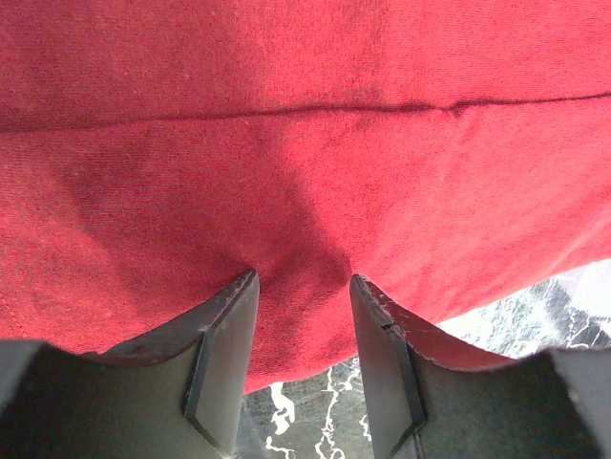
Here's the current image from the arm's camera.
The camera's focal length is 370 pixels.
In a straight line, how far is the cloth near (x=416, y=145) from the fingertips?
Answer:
7.0 cm
